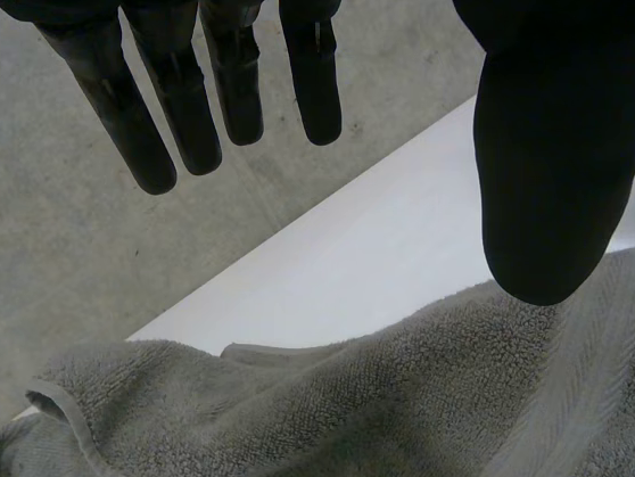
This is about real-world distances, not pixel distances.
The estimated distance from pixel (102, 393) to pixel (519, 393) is 0.23 m.
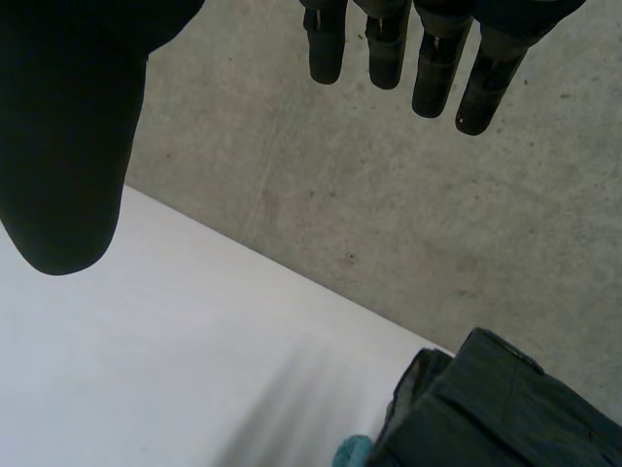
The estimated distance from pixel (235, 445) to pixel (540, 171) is 0.56 m.
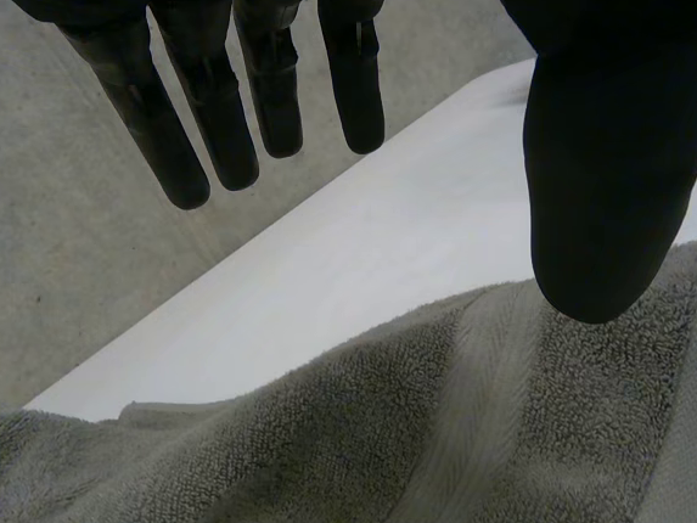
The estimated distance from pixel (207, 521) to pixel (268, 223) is 0.59 m.
